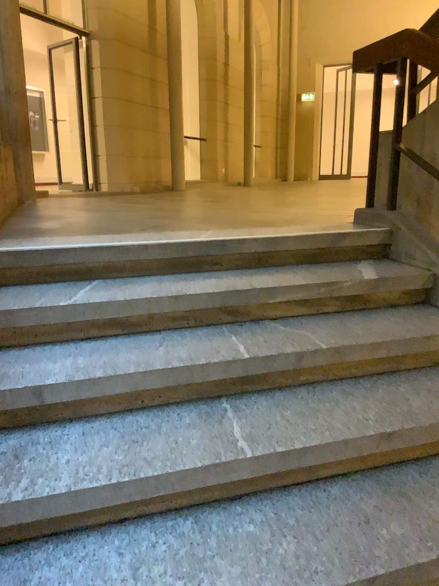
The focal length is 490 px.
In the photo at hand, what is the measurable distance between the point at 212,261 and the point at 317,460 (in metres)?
1.07

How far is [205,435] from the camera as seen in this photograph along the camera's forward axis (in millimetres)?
1438

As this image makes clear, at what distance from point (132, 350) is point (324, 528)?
83 cm

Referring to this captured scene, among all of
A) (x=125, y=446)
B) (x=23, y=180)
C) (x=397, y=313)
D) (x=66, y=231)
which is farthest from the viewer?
(x=23, y=180)

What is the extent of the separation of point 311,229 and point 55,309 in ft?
4.47

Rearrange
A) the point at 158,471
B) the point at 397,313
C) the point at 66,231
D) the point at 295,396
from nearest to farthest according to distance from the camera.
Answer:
the point at 158,471 < the point at 295,396 < the point at 397,313 < the point at 66,231

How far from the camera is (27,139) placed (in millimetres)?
4328

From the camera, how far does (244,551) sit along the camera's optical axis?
3.94 feet

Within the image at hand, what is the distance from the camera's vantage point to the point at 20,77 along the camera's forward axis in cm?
425

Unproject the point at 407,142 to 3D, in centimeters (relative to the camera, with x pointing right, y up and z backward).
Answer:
(100, 77, -259)

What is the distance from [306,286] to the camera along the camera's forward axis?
2.04 metres

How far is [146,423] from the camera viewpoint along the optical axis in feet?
4.93

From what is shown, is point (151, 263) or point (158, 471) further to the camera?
point (151, 263)

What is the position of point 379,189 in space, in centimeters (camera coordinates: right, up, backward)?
(89, 53, -269)

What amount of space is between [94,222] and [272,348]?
4.97 feet

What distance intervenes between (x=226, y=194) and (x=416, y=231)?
2.77m

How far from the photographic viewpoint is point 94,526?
128 centimetres

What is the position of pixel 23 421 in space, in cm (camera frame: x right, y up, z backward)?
(-60, -41, -149)

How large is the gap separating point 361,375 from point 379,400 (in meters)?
0.18

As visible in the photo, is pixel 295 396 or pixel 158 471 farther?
pixel 295 396

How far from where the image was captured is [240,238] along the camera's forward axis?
2.26 meters

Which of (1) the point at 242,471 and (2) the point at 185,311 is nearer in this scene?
(1) the point at 242,471

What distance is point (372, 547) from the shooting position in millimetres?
1213
